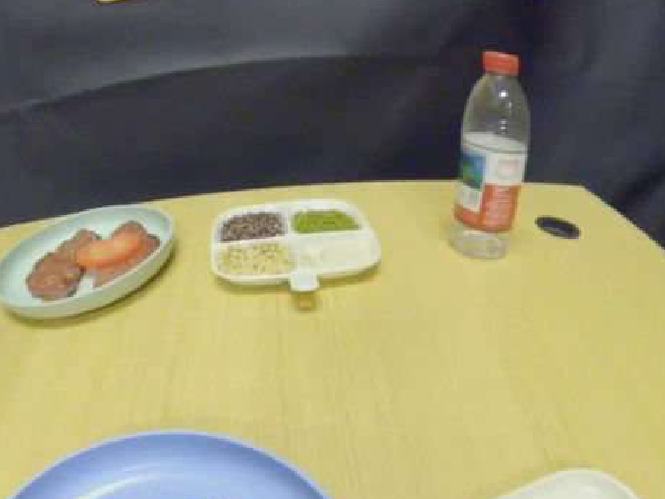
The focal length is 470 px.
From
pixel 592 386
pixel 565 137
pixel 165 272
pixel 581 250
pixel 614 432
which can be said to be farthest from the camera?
pixel 565 137

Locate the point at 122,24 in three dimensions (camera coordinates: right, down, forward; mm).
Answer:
(-284, -422, 589)

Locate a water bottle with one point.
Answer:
(492,156)

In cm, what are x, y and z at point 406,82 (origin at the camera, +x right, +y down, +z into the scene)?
(13.0, -31.8, 71.5)

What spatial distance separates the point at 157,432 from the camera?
225mm

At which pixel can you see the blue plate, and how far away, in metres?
[159, 474], 0.217 metres

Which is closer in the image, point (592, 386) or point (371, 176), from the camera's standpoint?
point (592, 386)

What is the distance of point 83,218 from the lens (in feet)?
1.689

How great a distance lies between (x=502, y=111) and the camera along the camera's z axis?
1.273ft

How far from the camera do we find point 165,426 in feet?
0.872

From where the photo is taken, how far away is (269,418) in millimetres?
277

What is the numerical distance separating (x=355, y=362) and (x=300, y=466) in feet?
0.340

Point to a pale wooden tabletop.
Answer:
(463, 358)

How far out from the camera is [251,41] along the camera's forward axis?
0.648 m

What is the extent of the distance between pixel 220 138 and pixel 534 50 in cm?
57.5

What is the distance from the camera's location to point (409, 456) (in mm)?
252

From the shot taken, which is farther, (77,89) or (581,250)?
(77,89)

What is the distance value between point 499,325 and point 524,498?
18.2 cm

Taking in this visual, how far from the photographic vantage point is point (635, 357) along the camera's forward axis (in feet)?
1.099

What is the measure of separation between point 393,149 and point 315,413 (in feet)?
1.953
